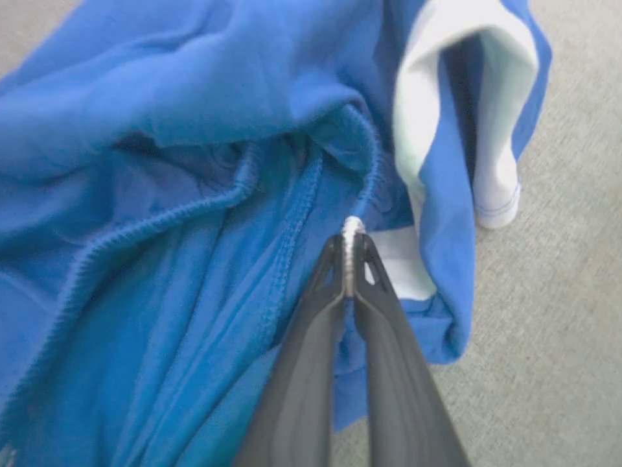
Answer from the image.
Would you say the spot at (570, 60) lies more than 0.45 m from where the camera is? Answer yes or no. no
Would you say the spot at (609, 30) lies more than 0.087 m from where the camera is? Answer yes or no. yes
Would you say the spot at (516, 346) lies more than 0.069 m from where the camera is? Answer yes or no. yes
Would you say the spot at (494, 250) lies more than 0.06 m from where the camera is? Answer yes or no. yes
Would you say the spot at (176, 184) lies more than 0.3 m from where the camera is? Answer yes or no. no
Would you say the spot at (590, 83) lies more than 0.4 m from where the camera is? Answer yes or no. no
